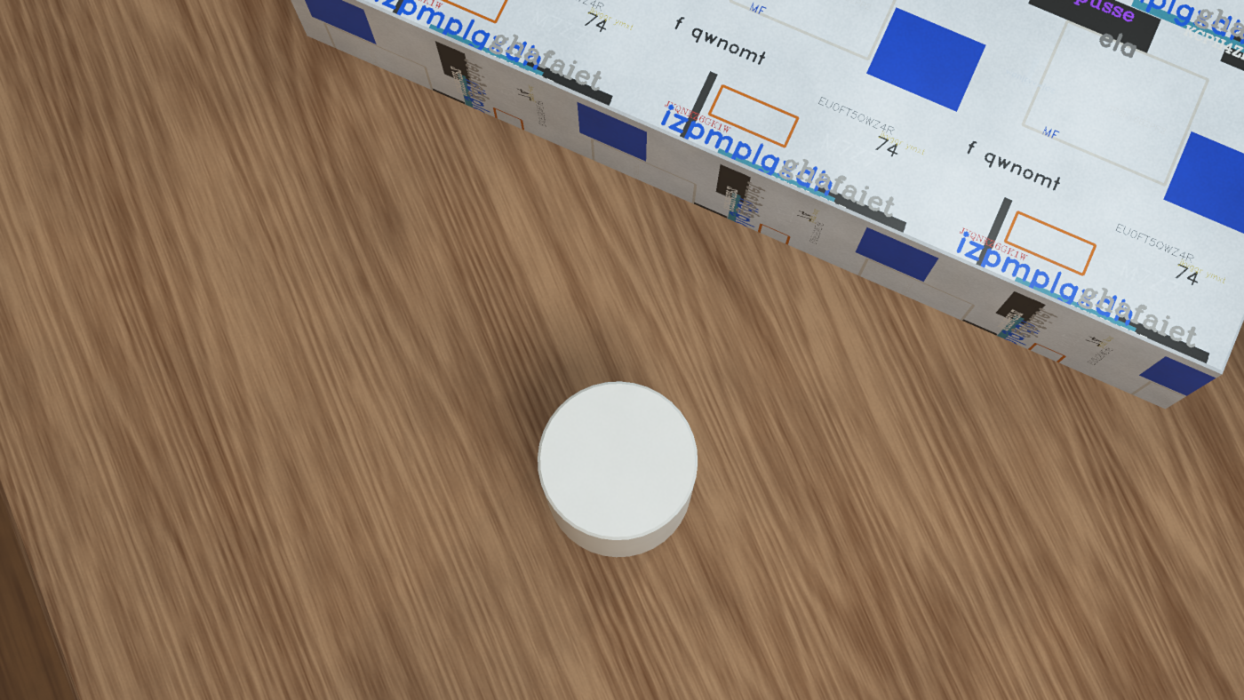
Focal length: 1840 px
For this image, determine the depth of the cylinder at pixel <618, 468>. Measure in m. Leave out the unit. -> 0.513
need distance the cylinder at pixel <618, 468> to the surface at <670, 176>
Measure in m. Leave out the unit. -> 0.101
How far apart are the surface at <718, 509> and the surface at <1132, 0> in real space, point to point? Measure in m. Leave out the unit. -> 0.193
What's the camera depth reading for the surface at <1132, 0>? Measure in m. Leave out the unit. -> 0.535
